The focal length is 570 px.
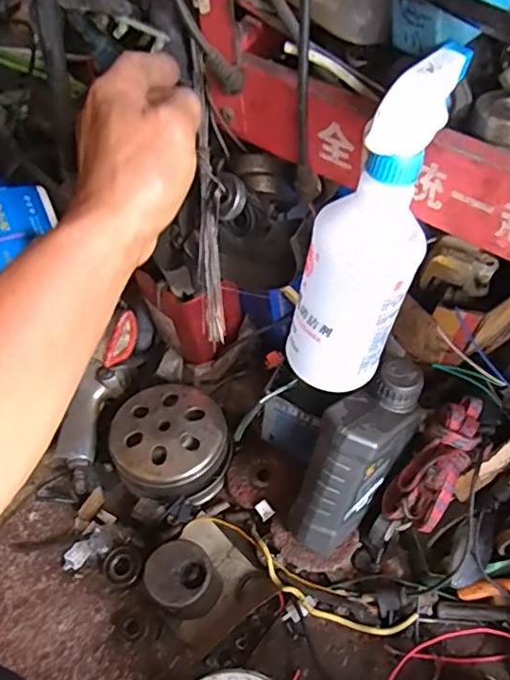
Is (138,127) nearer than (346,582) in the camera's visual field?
Yes

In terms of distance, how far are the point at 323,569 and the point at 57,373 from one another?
38.8 cm

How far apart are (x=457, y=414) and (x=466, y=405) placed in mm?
14

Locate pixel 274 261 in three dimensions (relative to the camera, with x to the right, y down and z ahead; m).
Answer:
(0.018, -0.061, 0.502)

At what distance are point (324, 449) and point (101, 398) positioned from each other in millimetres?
335

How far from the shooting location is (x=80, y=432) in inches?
26.52

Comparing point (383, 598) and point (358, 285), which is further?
point (383, 598)

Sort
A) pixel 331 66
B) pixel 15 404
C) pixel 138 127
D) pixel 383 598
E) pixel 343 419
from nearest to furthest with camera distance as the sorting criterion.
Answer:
pixel 15 404, pixel 138 127, pixel 331 66, pixel 343 419, pixel 383 598

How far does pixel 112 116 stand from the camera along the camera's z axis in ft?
1.14

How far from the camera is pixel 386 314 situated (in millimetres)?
388

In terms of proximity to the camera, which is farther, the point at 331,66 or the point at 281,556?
the point at 281,556

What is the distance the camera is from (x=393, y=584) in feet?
1.82

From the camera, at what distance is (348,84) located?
1.255 feet

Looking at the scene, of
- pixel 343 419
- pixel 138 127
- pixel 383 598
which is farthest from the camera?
pixel 383 598

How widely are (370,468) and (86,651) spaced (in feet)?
1.19

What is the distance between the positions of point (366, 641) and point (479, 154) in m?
0.46

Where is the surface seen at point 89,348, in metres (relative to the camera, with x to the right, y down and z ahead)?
(-0.095, 0.008, 0.338)

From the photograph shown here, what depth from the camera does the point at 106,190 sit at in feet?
1.12

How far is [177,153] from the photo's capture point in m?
0.35

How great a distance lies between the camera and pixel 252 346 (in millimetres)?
713

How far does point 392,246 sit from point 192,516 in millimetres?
404

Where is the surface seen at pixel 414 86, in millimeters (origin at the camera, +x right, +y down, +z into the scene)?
(83, -127, 321)

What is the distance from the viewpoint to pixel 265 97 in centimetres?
41.8
